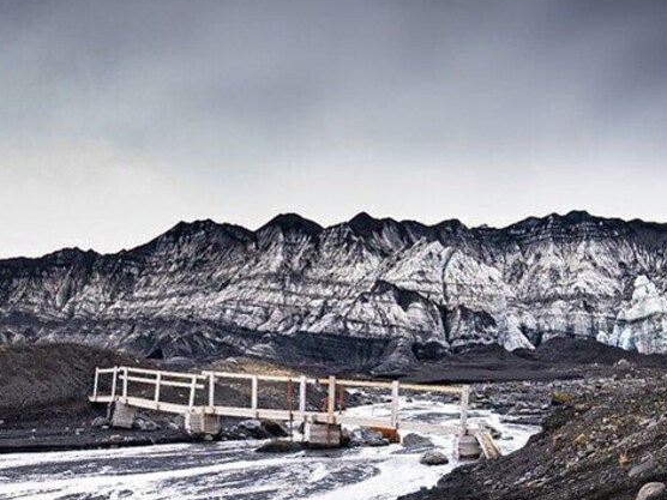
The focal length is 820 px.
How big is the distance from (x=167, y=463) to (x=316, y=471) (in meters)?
5.93

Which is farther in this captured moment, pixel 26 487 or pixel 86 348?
pixel 86 348

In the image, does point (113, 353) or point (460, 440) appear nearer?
point (460, 440)

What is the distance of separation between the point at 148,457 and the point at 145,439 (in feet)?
19.6

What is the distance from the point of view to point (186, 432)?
126 ft

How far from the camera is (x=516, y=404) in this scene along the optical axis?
57323mm

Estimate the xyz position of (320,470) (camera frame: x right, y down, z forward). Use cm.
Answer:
(-42, 724, 2672)

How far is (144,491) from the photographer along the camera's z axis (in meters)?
22.5

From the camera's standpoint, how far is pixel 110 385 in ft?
170

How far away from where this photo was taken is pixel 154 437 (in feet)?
124

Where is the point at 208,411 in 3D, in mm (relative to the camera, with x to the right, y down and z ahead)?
(-5837, 7546, 37810)

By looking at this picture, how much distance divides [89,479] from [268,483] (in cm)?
566

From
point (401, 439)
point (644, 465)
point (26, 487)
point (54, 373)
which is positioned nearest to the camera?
point (644, 465)

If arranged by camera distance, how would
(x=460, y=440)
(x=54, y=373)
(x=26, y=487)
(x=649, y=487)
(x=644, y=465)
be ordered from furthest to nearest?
(x=54, y=373), (x=460, y=440), (x=26, y=487), (x=644, y=465), (x=649, y=487)

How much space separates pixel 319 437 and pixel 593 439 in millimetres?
15915

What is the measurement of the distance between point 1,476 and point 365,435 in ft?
51.8

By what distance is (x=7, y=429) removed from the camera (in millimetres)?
39796

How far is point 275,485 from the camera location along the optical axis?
23562 millimetres

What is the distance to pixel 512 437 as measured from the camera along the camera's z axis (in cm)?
3620

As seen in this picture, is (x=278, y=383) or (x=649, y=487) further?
(x=278, y=383)

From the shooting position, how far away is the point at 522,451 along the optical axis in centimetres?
2262

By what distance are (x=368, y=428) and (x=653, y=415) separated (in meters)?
19.8

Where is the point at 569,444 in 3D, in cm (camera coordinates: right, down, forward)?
(568, 470, 1997)
